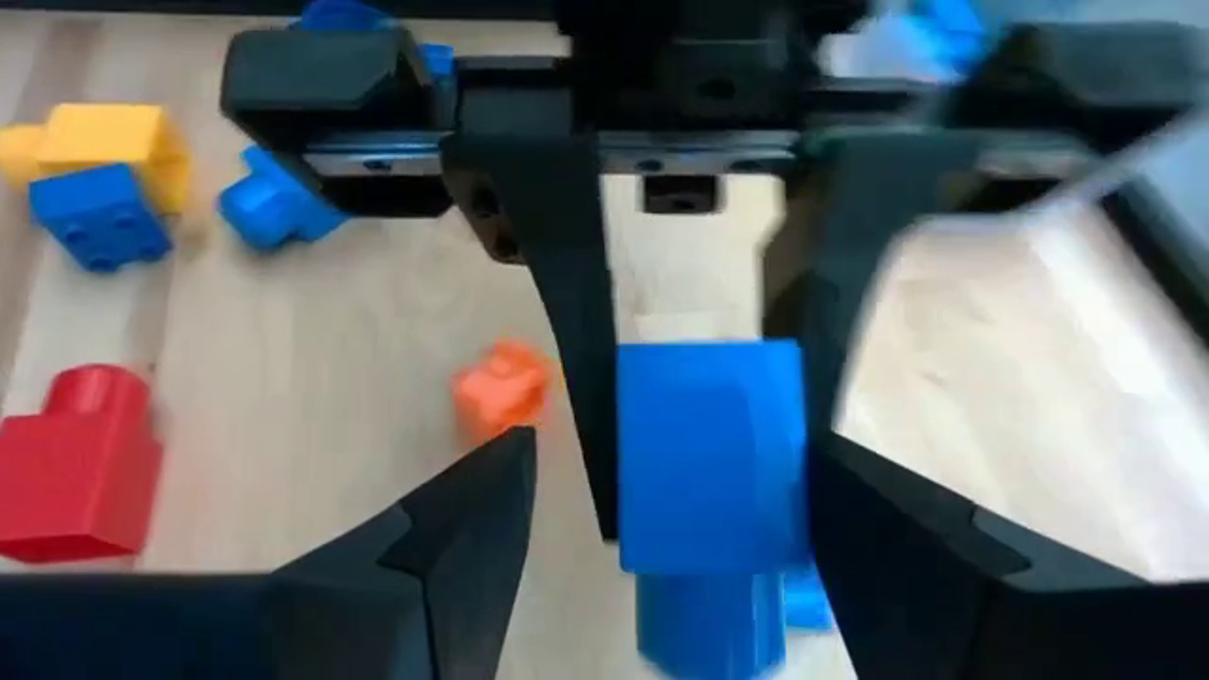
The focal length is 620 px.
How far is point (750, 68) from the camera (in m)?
0.122
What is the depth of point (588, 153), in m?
0.110
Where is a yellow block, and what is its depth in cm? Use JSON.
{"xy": [95, 135], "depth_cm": 23.8}
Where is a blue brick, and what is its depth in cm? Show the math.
Position in the image: (711, 399)
Edges: (708, 344), (715, 573)
Span in pixels = sqrt((715 - 708)^2 + (573 - 344)^2) = 229 px
Physical span ≈ 3.9 cm
Distance from the camera = focal length * physical span / span in pixels = 620 * 3.9 / 229 = 10.6 cm
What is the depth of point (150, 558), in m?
0.197
